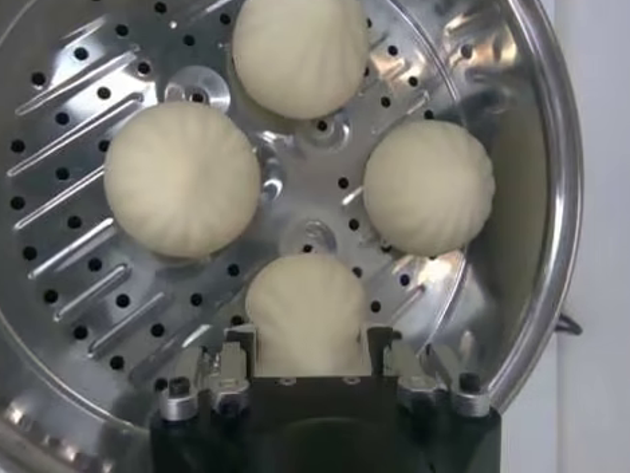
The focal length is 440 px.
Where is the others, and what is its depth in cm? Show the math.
Position in the image: (182, 178)
Edges: (126, 123), (238, 235)
Size in pixels = √((238 - 126)² + (235 - 123)²) = 158 px
Physical size ≈ 7.5 cm
Depth = focal length · physical size / size in pixels = 440 · 7.5 / 158 = 20.9 cm
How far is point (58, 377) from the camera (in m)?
0.213
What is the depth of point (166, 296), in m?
0.228
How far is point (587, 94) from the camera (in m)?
0.459
